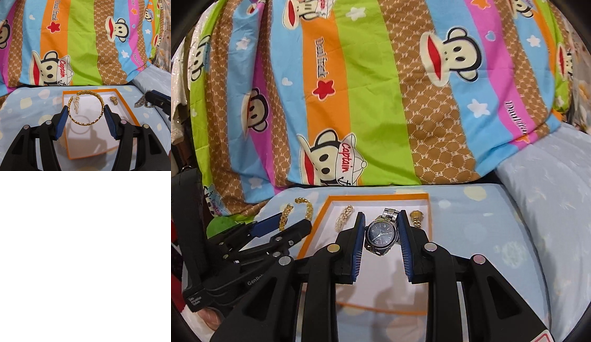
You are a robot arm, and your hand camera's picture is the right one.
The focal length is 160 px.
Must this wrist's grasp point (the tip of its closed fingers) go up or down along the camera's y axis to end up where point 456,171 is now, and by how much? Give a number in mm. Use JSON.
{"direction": "up", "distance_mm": 48}

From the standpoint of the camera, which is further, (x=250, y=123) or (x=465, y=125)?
(x=250, y=123)

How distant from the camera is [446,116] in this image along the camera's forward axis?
1.201ft

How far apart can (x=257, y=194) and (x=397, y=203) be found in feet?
1.877

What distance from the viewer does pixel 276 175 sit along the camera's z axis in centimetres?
50.8

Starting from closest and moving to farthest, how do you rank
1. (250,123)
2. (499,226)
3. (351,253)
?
(351,253) → (499,226) → (250,123)

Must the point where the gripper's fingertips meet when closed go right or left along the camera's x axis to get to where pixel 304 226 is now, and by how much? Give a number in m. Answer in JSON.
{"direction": "left", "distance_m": 0.085}

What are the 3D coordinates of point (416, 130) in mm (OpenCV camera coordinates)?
(85, -115, 389)

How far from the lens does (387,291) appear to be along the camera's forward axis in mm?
189

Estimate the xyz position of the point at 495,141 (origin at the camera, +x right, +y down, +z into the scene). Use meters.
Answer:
(0.272, -0.085, 0.316)

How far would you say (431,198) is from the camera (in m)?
0.315

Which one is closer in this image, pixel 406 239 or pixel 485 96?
pixel 406 239

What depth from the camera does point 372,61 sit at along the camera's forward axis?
1.248 feet

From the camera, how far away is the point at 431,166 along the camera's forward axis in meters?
0.369

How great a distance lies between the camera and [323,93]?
1.344 ft

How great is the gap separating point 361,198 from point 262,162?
0.490m

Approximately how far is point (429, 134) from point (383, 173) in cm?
15.4

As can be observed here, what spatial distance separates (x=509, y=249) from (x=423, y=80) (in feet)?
1.422

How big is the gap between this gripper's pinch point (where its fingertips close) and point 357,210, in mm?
208

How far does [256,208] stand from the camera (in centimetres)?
50.1

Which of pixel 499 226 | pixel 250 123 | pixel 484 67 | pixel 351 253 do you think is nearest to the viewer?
pixel 351 253

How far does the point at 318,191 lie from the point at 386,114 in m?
0.266

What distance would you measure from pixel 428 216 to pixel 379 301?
159 mm

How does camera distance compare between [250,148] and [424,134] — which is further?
[250,148]

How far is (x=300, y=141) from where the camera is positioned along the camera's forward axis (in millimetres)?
424

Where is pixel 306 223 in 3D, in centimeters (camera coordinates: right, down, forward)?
(-8.3, 5.0, 16.0)

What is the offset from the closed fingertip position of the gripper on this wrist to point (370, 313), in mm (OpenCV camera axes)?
(-17, 146, 32)
